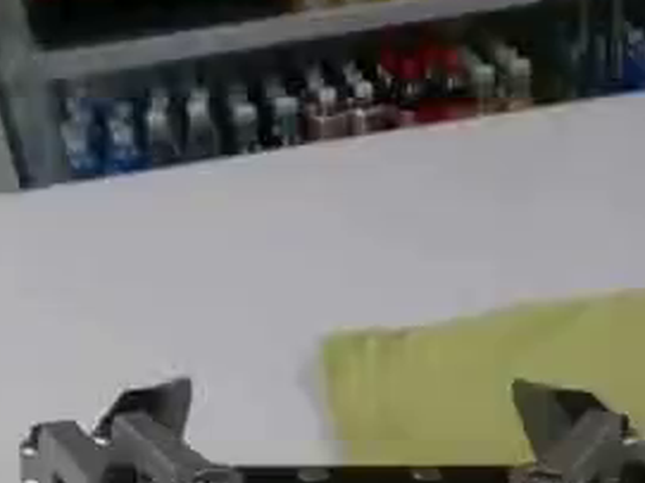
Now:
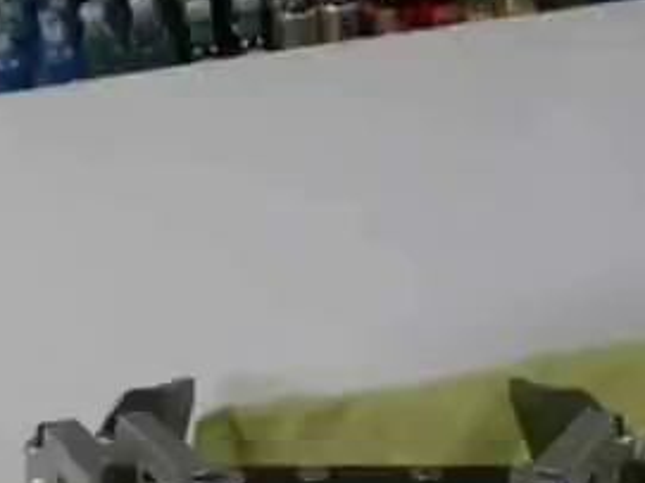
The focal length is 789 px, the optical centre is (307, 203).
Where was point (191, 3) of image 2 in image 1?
[240, 109]
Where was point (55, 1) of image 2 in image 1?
[122, 109]
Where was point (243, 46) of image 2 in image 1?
[284, 142]
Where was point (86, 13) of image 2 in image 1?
[150, 118]
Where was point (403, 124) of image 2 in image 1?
[429, 188]
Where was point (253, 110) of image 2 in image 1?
[322, 181]
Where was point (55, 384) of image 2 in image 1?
[218, 341]
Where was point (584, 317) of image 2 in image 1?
[548, 296]
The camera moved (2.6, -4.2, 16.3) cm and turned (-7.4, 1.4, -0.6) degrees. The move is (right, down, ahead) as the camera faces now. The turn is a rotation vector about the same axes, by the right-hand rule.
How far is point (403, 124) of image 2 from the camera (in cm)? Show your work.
In image 1: (429, 188)
Lens distortion: small
Corrected for the turn = (429, 188) rotated by (7.4, -1.4, 0.6) degrees = (411, 87)
Parallax in y = 87 - 124 = -37 px
Pixels from centre = 87 - 203 = -116 px
Depth = (focal length * move down - pixels from centre * move ahead) / parallax = (789 * (-4.2) - (-116) * 16.3) / (-37) = (-3313.8 - (-1890.8)) / (-37) = -1423 / (-37) = 38.5 cm
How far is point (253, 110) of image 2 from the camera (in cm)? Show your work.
In image 1: (322, 181)
Lens distortion: small
Corrected for the turn = (322, 181) rotated by (7.4, -1.4, 0.6) degrees = (304, 78)
Parallax in x = 304 - 253 = 51 px
Pixels from centre = 304 - 307 = -3 px
Depth = (focal length * move right - pixels from centre * move ahead) / parallax = (789 * 2.6 - (-3) * 16.3) / 51 = (2051.4 - (-48.9)) / 51 = 2100.3 / 51 = 41.2 cm
